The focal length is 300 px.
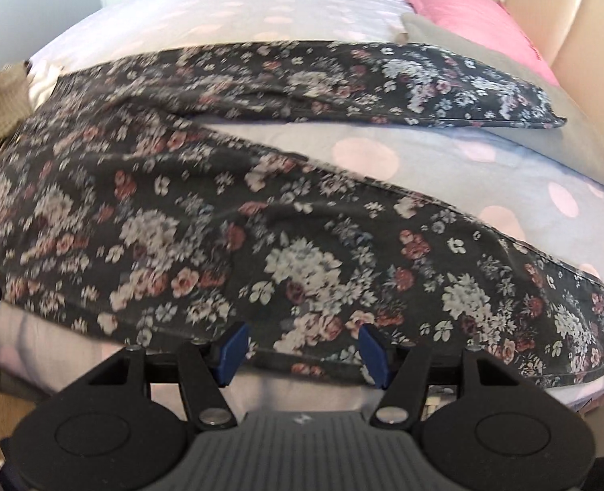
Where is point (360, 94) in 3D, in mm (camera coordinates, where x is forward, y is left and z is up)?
(366, -77, 204)

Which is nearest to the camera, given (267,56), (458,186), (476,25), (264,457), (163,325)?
(264,457)

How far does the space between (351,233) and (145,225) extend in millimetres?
177

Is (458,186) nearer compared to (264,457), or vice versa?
(264,457)

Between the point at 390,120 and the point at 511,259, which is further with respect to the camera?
the point at 390,120

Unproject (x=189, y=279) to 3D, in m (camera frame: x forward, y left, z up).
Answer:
(0.219, 0.086, -0.025)

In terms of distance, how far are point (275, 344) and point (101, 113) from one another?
0.370 m

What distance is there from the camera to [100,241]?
0.228m

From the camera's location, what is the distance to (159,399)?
0.158 metres

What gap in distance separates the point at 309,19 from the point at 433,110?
18.46 inches

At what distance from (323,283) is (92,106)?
411 millimetres

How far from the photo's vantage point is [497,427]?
4.5cm

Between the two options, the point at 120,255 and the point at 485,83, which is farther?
the point at 485,83

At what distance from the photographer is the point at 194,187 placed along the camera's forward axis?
260mm

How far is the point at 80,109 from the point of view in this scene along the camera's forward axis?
33.1cm

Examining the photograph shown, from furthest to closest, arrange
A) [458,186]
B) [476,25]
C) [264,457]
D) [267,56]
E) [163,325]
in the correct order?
[476,25] > [267,56] > [458,186] > [163,325] > [264,457]

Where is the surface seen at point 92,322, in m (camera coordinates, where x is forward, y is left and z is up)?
(0.195, 0.168, -0.059)

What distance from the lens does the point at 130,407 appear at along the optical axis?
0.052 m

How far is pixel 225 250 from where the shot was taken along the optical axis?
232mm

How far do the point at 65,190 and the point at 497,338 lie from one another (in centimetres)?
44.2

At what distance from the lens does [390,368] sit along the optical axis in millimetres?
81

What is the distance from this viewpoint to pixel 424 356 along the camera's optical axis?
80 mm

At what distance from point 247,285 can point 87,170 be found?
0.218m
